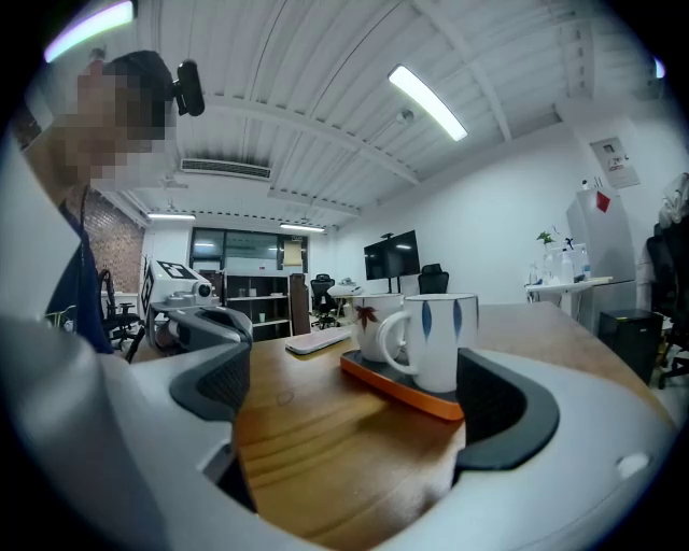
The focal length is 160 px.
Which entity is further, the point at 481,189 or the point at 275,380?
the point at 481,189

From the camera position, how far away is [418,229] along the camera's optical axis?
2.87 metres

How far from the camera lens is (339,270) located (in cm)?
505.0

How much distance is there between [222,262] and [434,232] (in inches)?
211.54

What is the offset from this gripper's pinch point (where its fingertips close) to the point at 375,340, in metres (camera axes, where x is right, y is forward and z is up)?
(0.043, 0.096, -0.040)

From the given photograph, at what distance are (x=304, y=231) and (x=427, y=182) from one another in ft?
12.51

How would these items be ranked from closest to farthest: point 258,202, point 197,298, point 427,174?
point 197,298 → point 427,174 → point 258,202

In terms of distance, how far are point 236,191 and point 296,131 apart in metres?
1.54

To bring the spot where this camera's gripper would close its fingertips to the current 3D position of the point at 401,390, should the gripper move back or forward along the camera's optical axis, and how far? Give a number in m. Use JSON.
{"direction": "forward", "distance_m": 0.035}

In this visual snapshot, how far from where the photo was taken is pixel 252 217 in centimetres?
431.4

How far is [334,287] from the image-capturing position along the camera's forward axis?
2936 mm

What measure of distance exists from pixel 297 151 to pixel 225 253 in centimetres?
366.2

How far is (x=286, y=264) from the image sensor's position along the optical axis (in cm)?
481.8

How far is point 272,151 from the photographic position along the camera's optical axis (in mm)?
2104

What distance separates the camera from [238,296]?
5.477 ft

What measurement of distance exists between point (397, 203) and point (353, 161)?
1321mm

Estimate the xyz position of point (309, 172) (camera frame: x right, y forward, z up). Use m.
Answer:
(-0.737, 2.794, 1.877)

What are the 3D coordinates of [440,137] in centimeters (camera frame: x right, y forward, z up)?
(142.5, 185.8, 204.5)

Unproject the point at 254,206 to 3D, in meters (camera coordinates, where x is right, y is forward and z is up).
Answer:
(-2.426, 3.711, 1.673)

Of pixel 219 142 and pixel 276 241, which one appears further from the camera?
pixel 276 241

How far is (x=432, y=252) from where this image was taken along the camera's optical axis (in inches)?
103.60

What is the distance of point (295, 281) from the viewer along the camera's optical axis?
207.1 centimetres

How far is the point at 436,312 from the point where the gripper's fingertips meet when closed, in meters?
0.09

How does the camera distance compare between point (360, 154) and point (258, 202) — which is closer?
point (360, 154)

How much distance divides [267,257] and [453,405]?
5.30 meters

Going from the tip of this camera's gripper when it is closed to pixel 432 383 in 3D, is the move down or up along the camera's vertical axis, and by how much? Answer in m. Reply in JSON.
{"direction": "down", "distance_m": 0.053}

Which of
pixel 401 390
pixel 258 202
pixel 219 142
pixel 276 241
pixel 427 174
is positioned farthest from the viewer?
pixel 276 241
